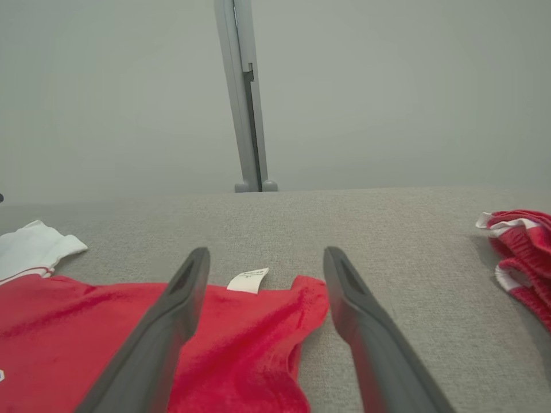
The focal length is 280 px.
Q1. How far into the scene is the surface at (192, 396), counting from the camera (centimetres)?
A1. ~15.1 centimetres

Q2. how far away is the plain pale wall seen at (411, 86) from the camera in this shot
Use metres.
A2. ~0.604 metres

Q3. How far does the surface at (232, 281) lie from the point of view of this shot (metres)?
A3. ~0.223 metres

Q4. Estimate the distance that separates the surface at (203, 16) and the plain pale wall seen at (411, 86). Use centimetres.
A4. ~44.2 centimetres

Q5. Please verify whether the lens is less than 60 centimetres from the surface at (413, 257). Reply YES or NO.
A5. YES

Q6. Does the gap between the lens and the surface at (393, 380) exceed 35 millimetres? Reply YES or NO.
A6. YES

